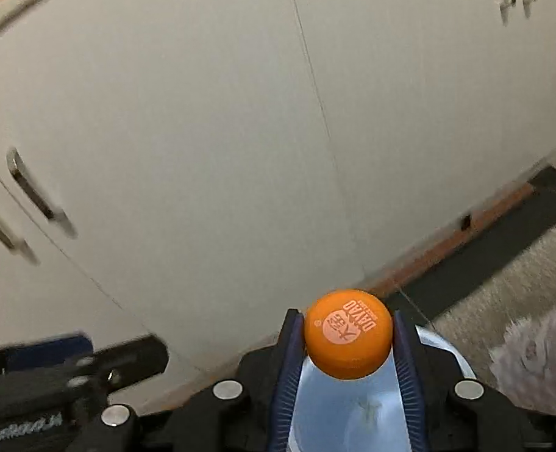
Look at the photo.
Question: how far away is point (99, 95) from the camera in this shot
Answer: 33.5cm

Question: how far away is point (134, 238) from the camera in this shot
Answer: 45.9cm

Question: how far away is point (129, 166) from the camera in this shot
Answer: 40.0cm

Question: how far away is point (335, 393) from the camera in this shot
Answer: 54.0cm

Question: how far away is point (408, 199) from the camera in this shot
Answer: 64.2cm

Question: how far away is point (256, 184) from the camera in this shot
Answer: 49.1cm

